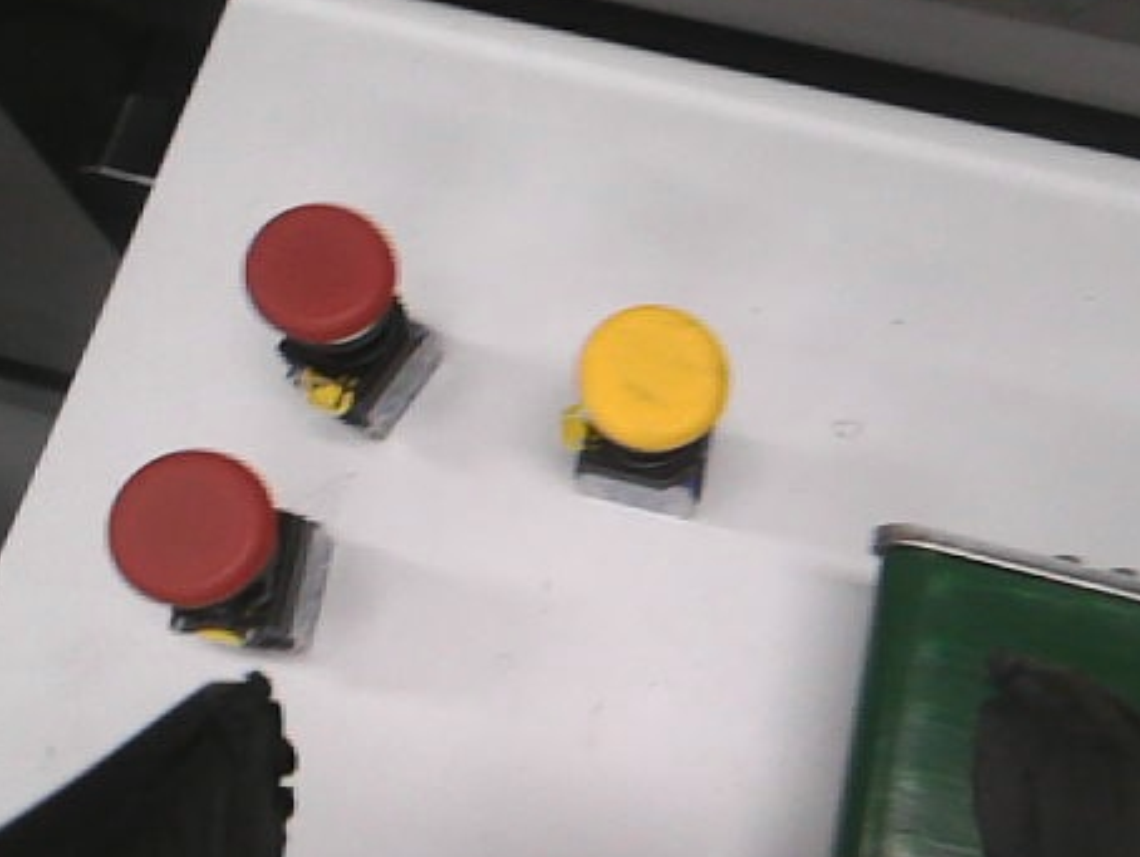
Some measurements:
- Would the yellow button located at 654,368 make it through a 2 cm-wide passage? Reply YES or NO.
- NO
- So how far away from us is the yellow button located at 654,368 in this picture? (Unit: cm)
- 30.1 cm
